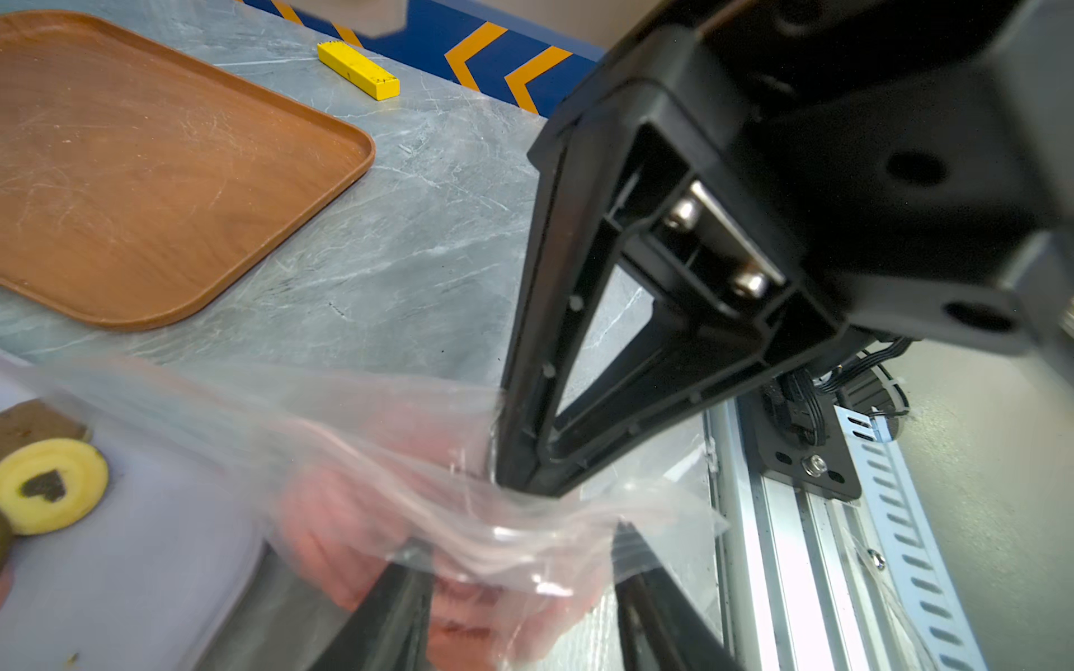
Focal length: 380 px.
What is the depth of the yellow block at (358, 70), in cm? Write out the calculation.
True size ≈ 9.4 cm
Edge pixels: (320, 44), (396, 95)
Apparent size = sqrt((396 - 320)^2 + (95 - 44)^2) = 92 px
Distance from the camera = focal length * true size / apparent size = 380 * 9.4 / 92 = 38.8 cm
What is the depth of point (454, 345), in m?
0.229
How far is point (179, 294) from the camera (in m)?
0.204
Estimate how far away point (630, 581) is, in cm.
7.9
